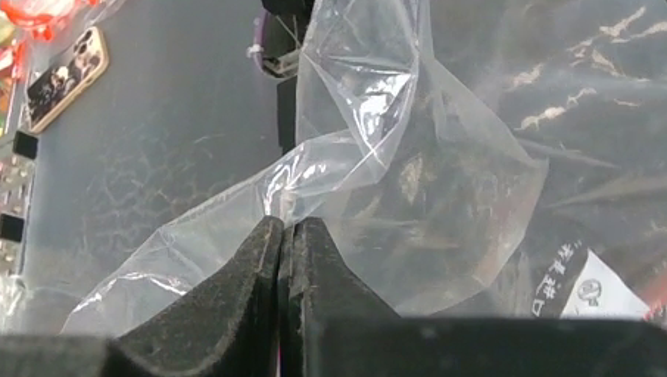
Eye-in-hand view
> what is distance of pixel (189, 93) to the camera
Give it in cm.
64.7 cm
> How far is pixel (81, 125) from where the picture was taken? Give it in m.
0.741 m
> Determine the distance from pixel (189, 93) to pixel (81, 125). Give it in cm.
17.8 cm
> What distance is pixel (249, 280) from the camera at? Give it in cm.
10.1 cm
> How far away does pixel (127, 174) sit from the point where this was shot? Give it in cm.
66.4 cm
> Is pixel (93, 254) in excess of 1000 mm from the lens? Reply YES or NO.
NO
